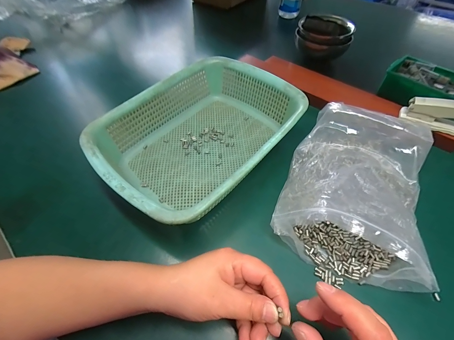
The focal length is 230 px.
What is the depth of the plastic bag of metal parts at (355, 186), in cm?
30.4
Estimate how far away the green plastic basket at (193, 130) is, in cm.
35.0
